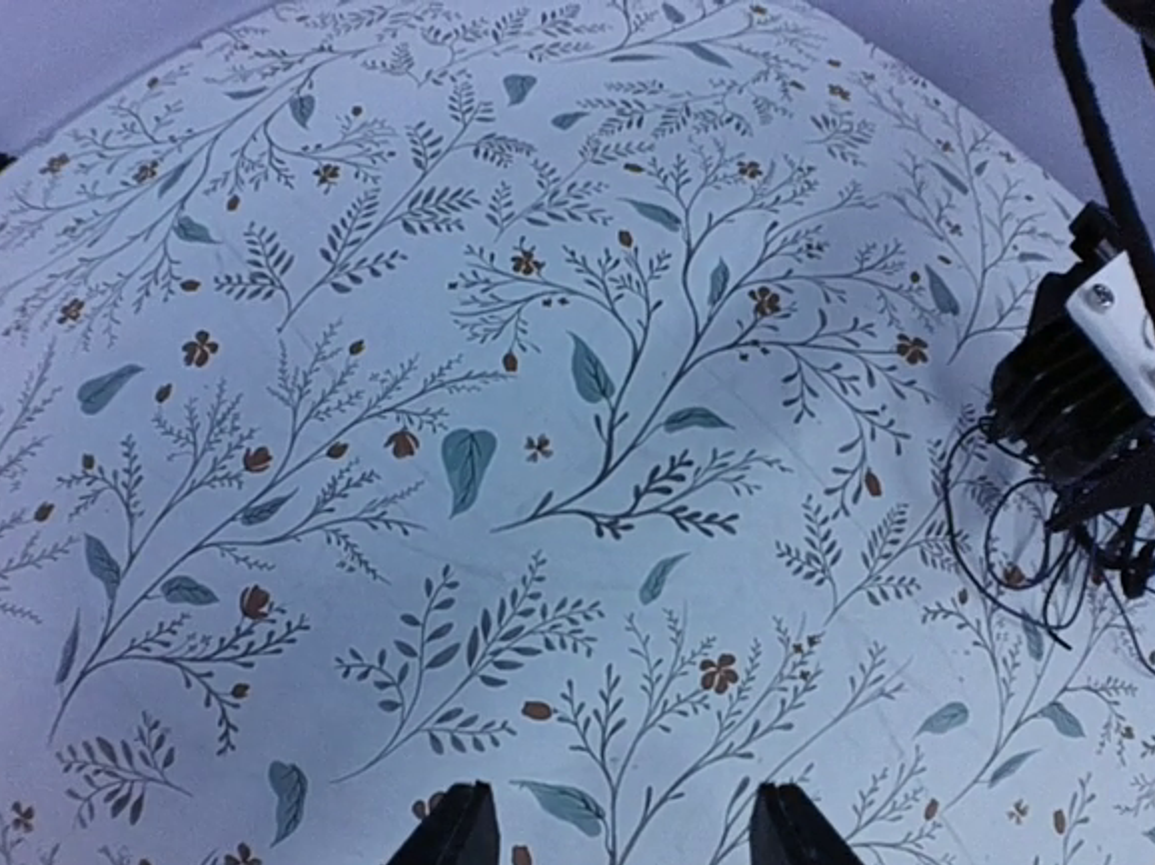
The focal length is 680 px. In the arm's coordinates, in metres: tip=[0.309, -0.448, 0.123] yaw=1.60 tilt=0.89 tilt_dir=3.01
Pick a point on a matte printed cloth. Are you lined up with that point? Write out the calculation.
Matte printed cloth: at (490, 378)
Going straight down, the gripper lands at: (554, 786)
Offset right in the picture ≈ -0.029 m
Offset up in the picture ≈ 0.145 m
Picture right, in the arm's axes = (cos(yaw), sin(yaw)) = (cos(1.60), sin(1.60)) = (-0.029, 1.000)
Picture up, in the arm's axes = (-sin(yaw), cos(yaw)) = (-1.000, -0.029)
Move = offset right × picture right + offset up × picture up = -0.029 × (-0.029, 1.000) + 0.145 × (-1.000, -0.029) = (-0.144, -0.033) m
New position = tip + move = (0.309, -0.448) + (-0.144, -0.033) = (0.165, -0.481) m
Length of the move = √((-0.144)² + (-0.033)²) = 0.148 m
Lined up (within 0.02 m)? 0.148 ≥ 0.02, so no
